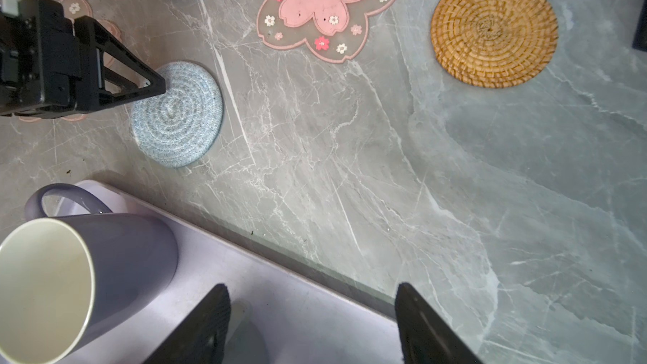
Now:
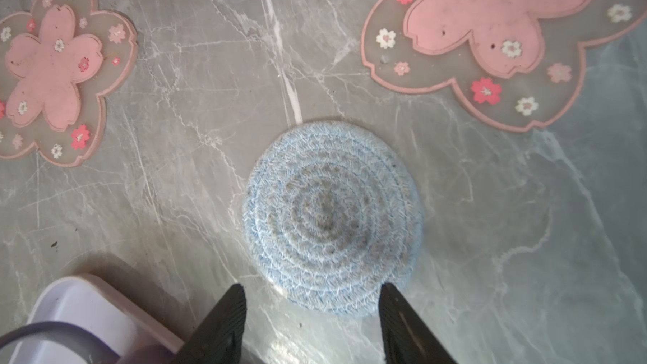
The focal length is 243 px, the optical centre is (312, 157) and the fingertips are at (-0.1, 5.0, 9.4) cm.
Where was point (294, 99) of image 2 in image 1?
[220, 60]
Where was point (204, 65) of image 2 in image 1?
[165, 47]
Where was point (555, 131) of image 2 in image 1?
[358, 60]
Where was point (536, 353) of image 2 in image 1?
[353, 176]
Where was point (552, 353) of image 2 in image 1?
[361, 174]
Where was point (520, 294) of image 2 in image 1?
[344, 147]
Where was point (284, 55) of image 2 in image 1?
[213, 36]
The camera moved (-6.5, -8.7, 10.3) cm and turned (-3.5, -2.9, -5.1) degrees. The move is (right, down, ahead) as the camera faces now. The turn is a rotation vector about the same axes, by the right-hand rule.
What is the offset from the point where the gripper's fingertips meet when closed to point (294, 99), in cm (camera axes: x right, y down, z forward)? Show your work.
Match in image 1: (220, 60)
Lens distortion: small, but non-square pixels can throw off triangulation
Estimated depth ≈ 15.9 cm
Right of the camera ≈ -1.2 cm
Down from the camera ≈ -3.6 cm
Offset = (right, down, depth) - fingertips = (-1.2, -3.6, 15.9) - (-0.1, 5.0, 9.4) = (-1.1, -8.6, 6.5) cm
Between the fingers? no
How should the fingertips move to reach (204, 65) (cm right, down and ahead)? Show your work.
Match in image 1: (165, 47)
Lens distortion: small, but non-square pixels can throw off triangulation
Estimated depth ≈ 17.4 cm
Right of the camera ≈ -7.7 cm
Down from the camera ≈ -6.2 cm
Offset = (right, down, depth) - fingertips = (-7.7, -6.2, 17.4) - (-0.1, 5.0, 9.4) = (-7.6, -11.2, 8.0) cm
Between the fingers? no
